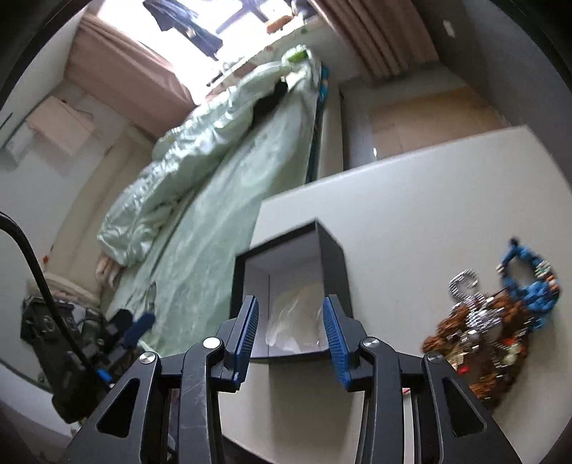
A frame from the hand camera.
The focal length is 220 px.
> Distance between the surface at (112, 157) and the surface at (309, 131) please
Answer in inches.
87.4
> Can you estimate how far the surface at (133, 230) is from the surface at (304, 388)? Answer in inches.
43.8
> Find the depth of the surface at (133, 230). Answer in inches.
36.1
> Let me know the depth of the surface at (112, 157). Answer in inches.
63.1
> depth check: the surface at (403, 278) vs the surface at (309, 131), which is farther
surface at (309, 131)
